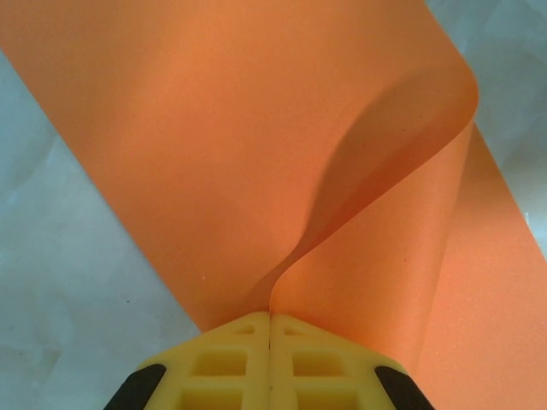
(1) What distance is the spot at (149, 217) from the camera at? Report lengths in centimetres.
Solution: around 8.8 centimetres
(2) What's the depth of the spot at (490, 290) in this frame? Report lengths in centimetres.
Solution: around 9.2 centimetres
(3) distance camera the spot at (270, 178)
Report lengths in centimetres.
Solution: around 8.7 centimetres
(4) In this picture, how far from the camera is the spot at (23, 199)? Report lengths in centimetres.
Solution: around 8.6 centimetres
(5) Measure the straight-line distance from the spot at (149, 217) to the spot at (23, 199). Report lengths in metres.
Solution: around 0.033 metres
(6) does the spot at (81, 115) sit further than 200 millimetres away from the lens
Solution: no
